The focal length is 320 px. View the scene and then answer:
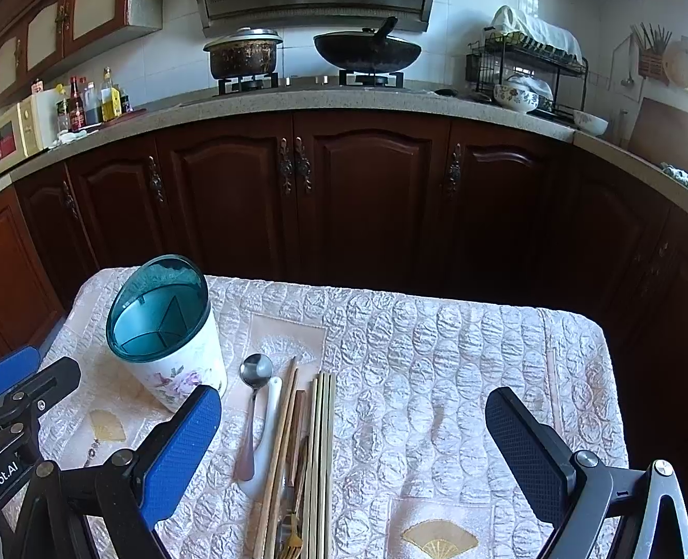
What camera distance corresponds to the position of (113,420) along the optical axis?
0.937 feet

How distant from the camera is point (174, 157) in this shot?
2.476 ft

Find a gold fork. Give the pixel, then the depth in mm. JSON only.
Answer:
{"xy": [293, 541], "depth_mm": 205}

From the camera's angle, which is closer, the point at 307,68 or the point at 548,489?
the point at 548,489

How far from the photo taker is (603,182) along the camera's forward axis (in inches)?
23.46

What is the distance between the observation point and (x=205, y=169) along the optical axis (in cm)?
78.5

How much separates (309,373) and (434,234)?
671 mm

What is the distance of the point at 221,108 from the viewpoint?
67.6cm

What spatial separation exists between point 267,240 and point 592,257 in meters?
0.928

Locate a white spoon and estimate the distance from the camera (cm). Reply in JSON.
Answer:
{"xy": [267, 429], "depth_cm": 30.1}

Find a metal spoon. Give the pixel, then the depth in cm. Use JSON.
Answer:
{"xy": [253, 399], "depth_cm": 33.1}

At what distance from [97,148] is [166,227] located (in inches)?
14.33

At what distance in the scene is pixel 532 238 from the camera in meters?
0.906

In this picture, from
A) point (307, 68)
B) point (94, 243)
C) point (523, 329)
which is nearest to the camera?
point (523, 329)

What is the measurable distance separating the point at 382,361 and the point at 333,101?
61.4 cm

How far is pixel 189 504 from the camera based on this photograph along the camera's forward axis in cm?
22.5

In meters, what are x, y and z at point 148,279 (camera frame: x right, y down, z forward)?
(-0.220, -0.003, 0.311)

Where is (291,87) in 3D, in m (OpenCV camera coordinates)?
(-0.144, -0.526, 0.752)

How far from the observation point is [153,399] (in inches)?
12.70

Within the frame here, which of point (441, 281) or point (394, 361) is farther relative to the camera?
point (441, 281)
